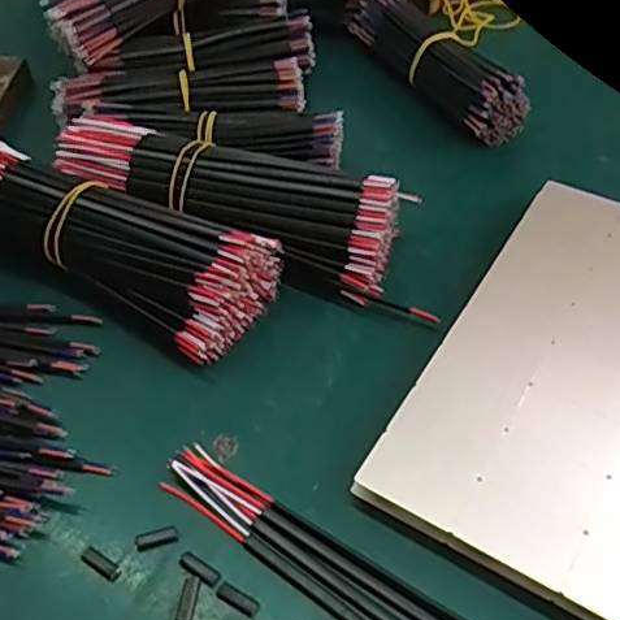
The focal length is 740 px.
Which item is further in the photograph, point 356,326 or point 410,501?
point 356,326

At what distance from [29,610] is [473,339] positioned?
20.3 cm

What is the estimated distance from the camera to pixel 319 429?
12.21 inches

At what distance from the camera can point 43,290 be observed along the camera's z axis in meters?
0.356

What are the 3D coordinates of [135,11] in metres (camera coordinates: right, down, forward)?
(-0.104, -0.178, 0.436)

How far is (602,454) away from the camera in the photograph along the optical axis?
0.282 m

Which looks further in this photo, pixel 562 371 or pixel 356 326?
pixel 356 326

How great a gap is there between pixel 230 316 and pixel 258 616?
0.125 meters

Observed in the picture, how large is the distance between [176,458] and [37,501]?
2.20 inches

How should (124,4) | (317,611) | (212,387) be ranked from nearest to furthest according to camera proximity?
(317,611)
(212,387)
(124,4)

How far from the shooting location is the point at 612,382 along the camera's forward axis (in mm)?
302

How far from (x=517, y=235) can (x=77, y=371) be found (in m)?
0.217

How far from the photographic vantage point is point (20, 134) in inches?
18.08

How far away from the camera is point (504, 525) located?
26.5 cm

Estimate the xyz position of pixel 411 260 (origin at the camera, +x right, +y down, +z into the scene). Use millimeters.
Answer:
(51, -25, 371)

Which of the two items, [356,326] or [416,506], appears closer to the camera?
[416,506]

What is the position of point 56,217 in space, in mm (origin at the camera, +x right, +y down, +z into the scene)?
(-117, -43, 338)

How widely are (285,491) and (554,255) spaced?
0.554ft

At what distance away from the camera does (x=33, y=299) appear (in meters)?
0.353

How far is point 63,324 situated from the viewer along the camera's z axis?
346mm

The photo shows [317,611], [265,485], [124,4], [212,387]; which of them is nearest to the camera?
[317,611]

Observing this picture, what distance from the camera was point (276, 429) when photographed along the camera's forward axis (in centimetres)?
31.1

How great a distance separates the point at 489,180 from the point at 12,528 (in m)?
0.294
